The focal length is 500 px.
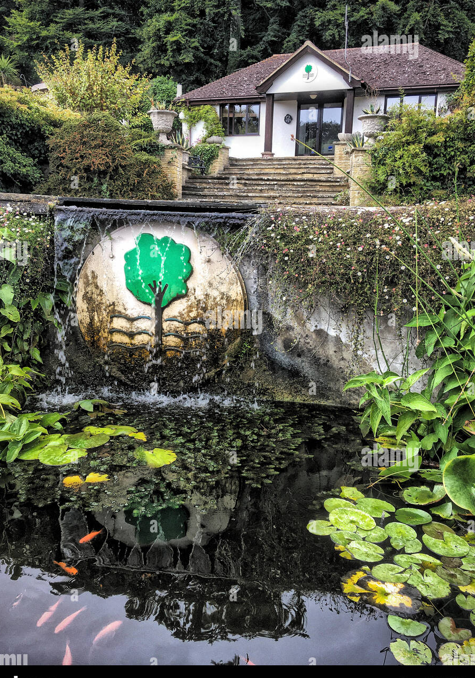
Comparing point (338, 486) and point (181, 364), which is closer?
point (338, 486)

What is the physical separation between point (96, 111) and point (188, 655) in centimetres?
1072

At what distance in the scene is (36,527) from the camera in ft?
9.99

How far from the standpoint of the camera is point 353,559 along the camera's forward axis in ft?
9.14

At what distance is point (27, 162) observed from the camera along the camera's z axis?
10.3 metres

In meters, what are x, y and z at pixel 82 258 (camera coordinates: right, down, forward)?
(-1.68, -0.88, 5.46)

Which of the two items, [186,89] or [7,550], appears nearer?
[7,550]

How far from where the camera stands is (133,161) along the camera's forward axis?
975 centimetres

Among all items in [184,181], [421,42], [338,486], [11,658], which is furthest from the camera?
[421,42]

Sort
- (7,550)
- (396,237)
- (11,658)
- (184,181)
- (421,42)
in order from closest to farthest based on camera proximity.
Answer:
1. (11,658)
2. (7,550)
3. (396,237)
4. (184,181)
5. (421,42)

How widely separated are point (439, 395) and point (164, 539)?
2.52m

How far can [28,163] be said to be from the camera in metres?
10.4

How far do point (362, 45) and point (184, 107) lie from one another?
36.9 feet

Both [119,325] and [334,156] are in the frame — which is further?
[334,156]

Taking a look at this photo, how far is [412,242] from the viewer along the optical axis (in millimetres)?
4337

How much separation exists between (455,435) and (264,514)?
1.58m

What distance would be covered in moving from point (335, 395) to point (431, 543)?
2521 millimetres

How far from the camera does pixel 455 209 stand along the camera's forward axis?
4.76 m

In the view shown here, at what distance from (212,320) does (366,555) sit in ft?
10.4

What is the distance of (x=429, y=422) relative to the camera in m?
3.88

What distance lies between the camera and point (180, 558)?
2811 millimetres

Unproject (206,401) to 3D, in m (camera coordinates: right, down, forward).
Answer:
(-0.34, 0.67, 5.41)

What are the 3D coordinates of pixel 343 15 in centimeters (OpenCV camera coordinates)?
(507, -1555, 2437)
